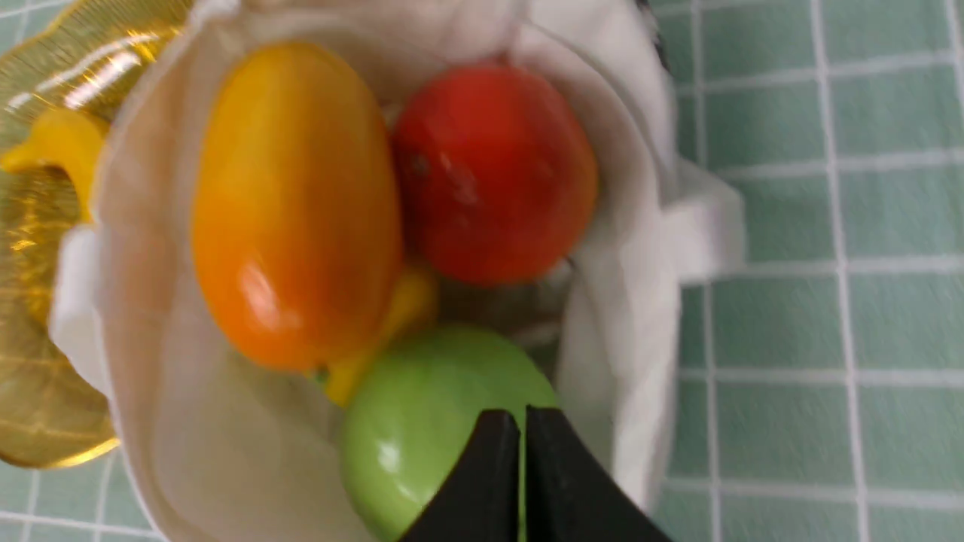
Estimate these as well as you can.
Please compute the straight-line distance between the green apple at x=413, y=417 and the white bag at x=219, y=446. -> About 64 mm
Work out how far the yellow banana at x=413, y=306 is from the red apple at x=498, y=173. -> About 60 mm
